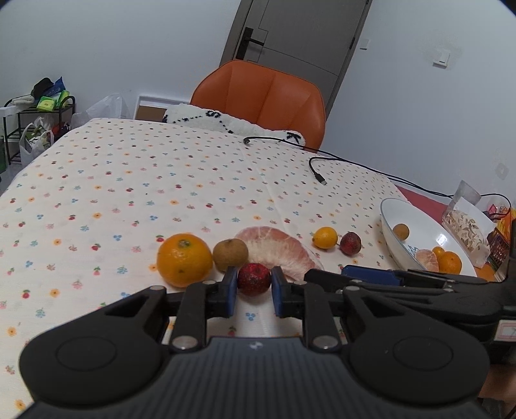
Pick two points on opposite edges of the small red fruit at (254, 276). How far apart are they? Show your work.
Real span: about 2.1 cm
Edges: (254, 263), (254, 296)
Apparent span = 296 - 263 = 33 px
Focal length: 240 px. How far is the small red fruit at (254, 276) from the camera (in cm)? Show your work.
Depth = focal length * real span / apparent span = 240 * 2.1 / 33 = 15.3 cm
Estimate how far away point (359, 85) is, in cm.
136.2
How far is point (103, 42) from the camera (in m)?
1.03
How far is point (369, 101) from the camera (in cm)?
127.6
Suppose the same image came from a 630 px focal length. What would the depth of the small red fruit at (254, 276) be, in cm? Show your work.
Depth = focal length * real span / apparent span = 630 * 2.1 / 33 = 40.1 cm
